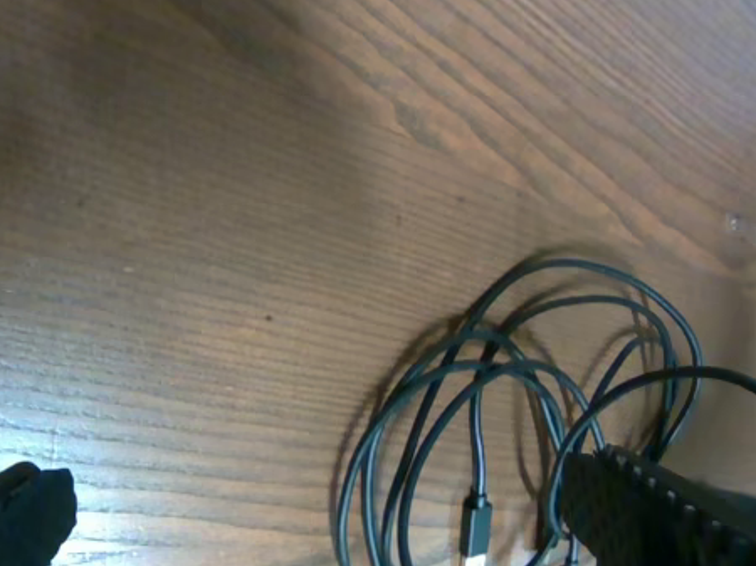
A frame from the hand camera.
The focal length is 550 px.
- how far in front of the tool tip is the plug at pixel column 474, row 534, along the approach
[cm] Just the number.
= 12.3
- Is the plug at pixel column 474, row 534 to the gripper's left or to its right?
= right
